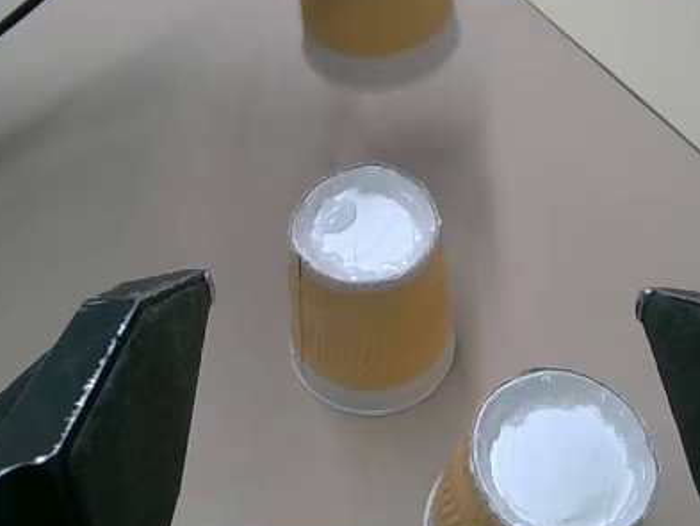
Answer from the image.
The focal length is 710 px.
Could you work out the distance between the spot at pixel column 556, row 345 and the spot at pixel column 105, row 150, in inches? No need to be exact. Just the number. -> 10
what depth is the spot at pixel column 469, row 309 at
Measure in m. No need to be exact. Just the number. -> 0.32
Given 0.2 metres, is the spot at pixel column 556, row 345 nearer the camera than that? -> Nope.
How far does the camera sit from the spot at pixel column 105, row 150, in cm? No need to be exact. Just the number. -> 39
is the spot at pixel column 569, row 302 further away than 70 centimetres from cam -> Nope.
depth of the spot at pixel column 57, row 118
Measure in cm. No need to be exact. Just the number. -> 41
